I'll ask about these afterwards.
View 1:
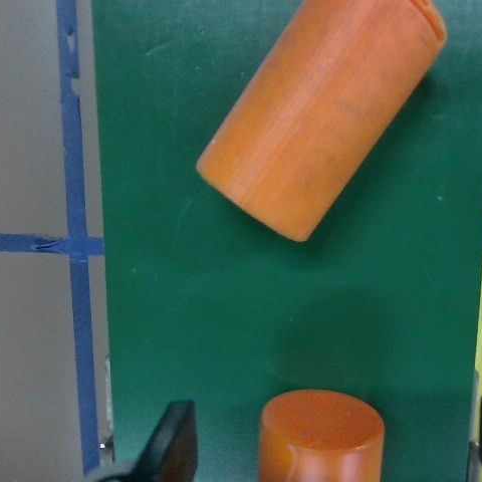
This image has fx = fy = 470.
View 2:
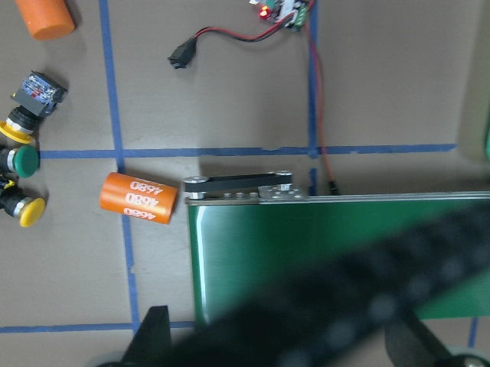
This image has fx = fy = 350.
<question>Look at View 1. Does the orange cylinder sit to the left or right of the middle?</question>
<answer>right</answer>
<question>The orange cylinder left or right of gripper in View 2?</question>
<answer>left</answer>
